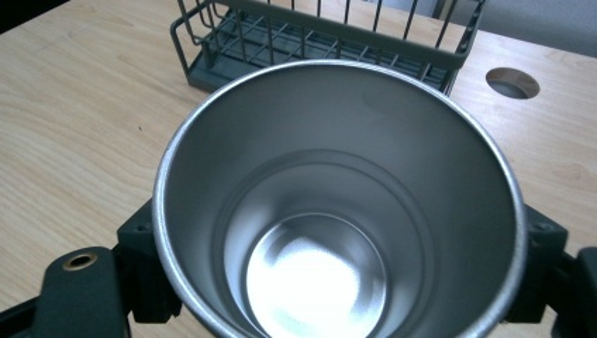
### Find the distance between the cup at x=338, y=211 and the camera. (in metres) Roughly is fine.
About 0.13 m.

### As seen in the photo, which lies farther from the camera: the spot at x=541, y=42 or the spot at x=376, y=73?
The spot at x=541, y=42.

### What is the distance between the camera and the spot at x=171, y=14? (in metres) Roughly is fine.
About 0.39 m.

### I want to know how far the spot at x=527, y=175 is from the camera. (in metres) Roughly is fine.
About 0.24 m.

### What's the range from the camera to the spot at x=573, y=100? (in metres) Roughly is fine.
About 0.29 m.

